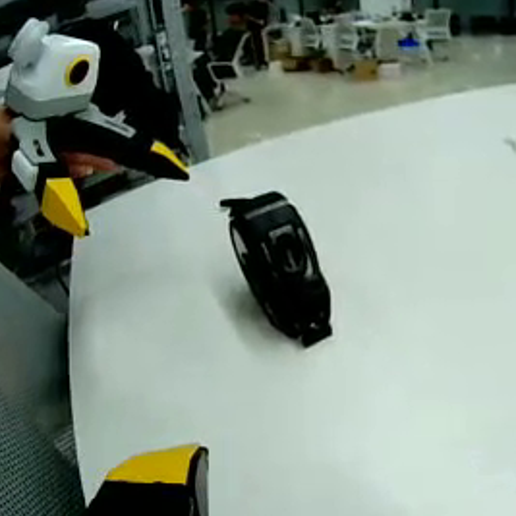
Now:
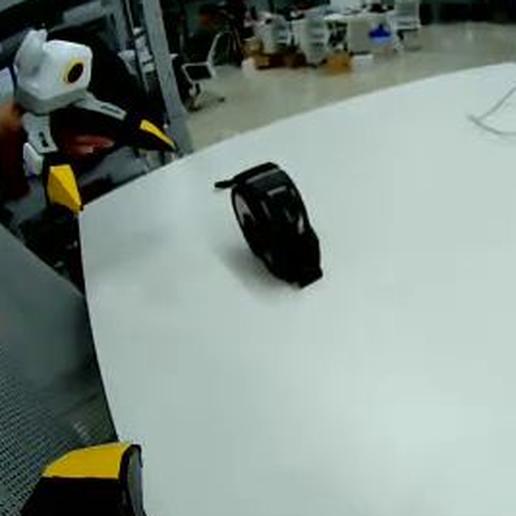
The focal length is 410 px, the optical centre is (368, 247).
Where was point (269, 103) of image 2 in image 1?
[295, 108]
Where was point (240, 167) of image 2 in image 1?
[251, 184]
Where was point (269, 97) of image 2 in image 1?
[295, 102]
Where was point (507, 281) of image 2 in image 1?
out of view
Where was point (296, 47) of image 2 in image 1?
[324, 51]
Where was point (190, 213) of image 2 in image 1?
[190, 236]
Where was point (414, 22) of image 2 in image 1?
[444, 32]
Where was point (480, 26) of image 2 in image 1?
[509, 40]
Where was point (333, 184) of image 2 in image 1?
[352, 214]
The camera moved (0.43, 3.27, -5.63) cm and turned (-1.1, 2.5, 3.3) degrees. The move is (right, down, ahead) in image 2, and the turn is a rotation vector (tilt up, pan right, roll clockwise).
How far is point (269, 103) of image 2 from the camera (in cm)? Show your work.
Same point in image 1: (295, 108)
Lens distortion: too large to triangulate
Estimated depth ≈ 328.0 cm
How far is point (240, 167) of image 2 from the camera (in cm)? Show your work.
Same point in image 1: (251, 184)
Lens distortion: too large to triangulate
Estimated depth ≈ 55.9 cm
